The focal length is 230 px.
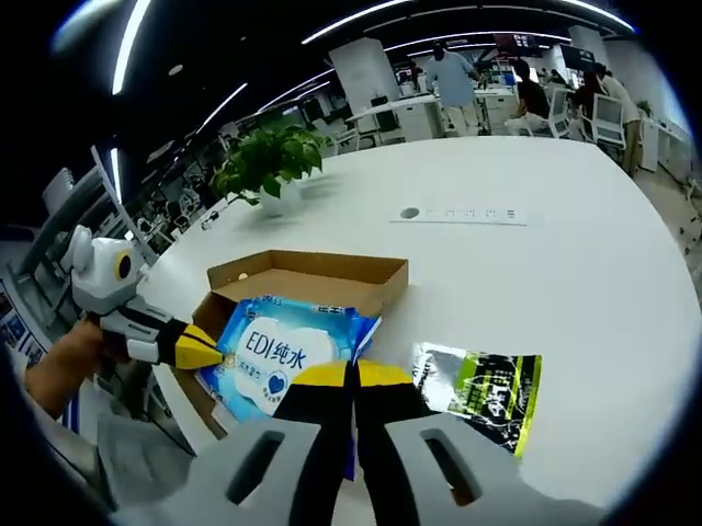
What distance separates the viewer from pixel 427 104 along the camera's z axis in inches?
94.74

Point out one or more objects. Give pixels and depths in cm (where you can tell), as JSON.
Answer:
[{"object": "white table", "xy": [592, 285]}, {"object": "green-and-silver pouch", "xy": [483, 389], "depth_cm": 18.4}]

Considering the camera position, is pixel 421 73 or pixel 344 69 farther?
pixel 344 69

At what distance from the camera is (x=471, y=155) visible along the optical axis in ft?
1.986

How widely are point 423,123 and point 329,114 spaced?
3718mm

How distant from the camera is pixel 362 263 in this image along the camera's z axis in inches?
13.75

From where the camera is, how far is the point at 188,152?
4.613 m

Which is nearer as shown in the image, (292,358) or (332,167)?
(292,358)

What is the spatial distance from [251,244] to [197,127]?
21.244ft

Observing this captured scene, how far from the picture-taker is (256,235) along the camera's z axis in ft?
2.285

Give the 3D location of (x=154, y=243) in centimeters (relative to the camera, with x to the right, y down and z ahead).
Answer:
(-445.6, -34.0, 378.7)

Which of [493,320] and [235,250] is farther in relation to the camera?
[235,250]

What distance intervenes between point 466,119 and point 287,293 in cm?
269.9

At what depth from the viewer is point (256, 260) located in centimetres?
44.3

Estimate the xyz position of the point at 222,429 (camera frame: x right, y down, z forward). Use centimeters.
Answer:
(-14.3, 18.8, 17.2)

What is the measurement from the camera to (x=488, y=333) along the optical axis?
0.750 ft

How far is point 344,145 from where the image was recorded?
2.909 m

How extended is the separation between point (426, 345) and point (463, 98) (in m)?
2.653
